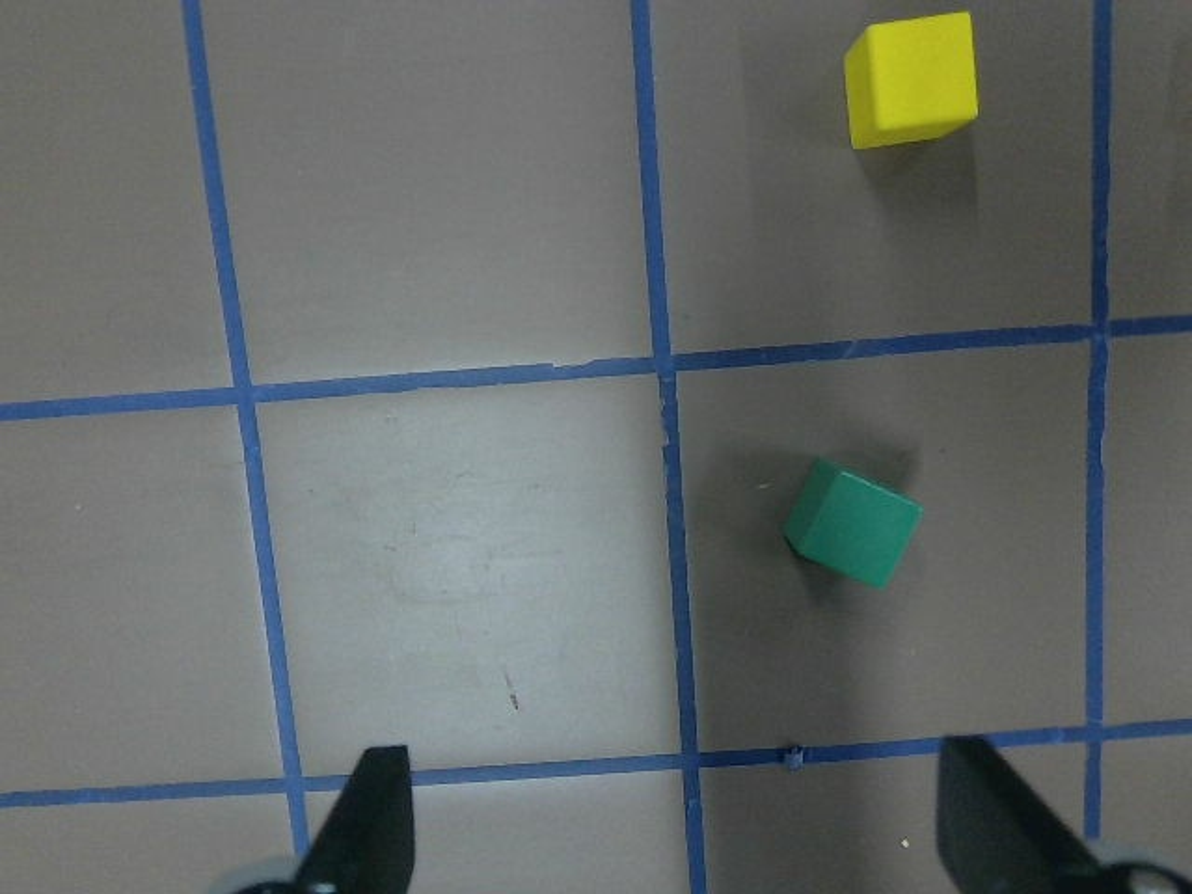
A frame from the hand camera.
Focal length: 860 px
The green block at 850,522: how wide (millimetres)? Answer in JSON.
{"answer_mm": 59}

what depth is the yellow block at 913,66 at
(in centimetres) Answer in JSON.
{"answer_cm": 41.6}

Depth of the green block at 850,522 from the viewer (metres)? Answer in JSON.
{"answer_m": 0.446}

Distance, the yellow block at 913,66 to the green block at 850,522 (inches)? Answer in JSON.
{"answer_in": 8.9}

